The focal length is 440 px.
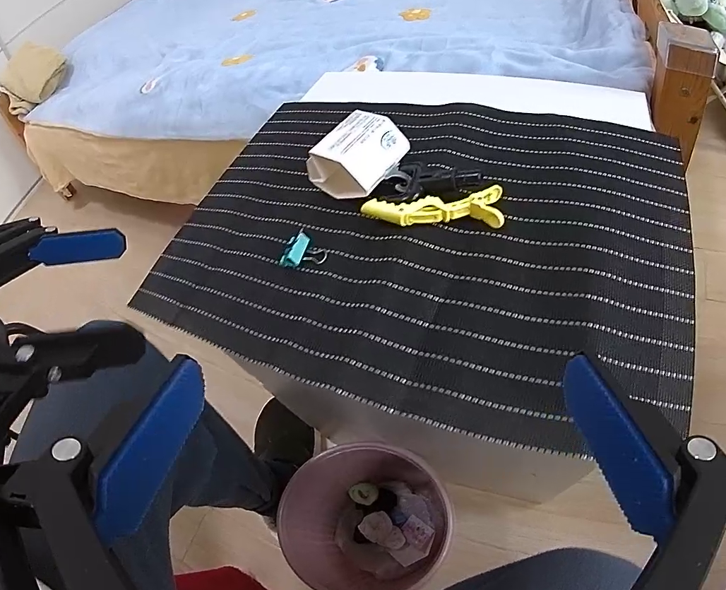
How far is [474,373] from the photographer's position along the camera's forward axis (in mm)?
247

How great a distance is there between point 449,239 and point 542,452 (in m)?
0.162

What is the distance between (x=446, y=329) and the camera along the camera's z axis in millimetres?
268

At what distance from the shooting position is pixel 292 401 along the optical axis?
56.3 cm

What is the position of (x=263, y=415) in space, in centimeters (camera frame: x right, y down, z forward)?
(-17.8, 21.9, 75.1)

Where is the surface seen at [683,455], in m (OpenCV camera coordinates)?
(0.061, 0.034, 0.064)

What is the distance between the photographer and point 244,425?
798 mm

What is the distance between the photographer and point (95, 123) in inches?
34.38

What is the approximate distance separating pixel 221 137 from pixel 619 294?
2.236ft

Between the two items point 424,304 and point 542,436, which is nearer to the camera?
point 542,436

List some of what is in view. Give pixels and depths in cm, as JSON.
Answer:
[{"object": "blue cover", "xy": [346, 5], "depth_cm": 84.3}, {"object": "pink bin", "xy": [304, 549], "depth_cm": 49.7}, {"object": "yellow clip", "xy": [438, 210], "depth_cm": 30.5}, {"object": "striped black mat", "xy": [452, 316], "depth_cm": 27.2}, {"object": "teal binder clip", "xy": [298, 250], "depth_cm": 32.8}, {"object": "white carton", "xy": [356, 160], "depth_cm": 32.1}]

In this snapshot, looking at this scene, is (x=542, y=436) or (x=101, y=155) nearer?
(x=542, y=436)

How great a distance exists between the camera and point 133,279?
3.597 feet

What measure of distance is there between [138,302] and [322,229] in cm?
17.8

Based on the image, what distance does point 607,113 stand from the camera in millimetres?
343

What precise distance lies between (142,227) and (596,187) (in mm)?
1261

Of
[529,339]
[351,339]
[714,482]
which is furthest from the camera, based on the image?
[351,339]

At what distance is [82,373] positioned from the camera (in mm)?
137
